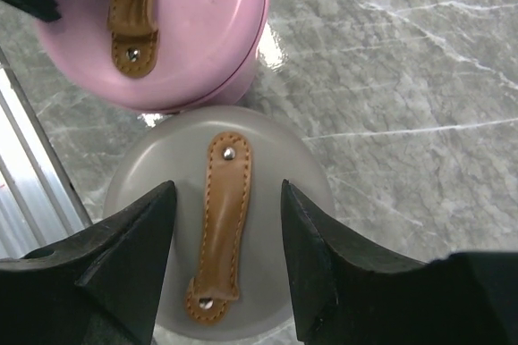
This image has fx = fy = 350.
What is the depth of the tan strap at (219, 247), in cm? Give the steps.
Physical size ≈ 8.3 cm
Edge pixels: (208, 323), (237, 133)
Apparent size = √((237 − 208)² + (323 − 133)²) = 192 px
Depth = focal length × physical size ÷ apparent size = 350 × 8.3 ÷ 192 = 15.1 cm
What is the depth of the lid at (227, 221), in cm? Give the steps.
Physical size ≈ 10.3 cm
Edge pixels: (176, 116), (278, 324)
Apparent size = √((278 − 176)² + (324 − 116)²) = 232 px
Depth = focal length × physical size ÷ apparent size = 350 × 10.3 ÷ 232 = 15.5 cm
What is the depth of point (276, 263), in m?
0.151
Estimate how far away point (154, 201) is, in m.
0.120
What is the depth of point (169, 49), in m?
0.148
